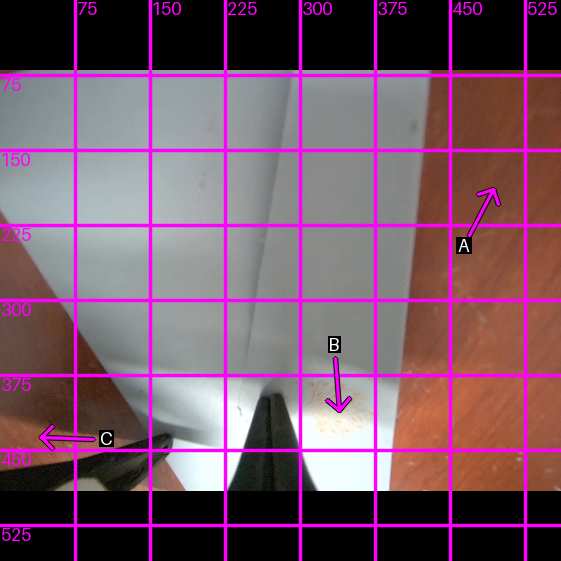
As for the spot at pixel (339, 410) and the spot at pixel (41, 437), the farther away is the spot at pixel (41, 437).
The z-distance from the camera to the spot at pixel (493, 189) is 54 mm.
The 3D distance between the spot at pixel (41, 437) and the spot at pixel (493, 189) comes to 209 mm.
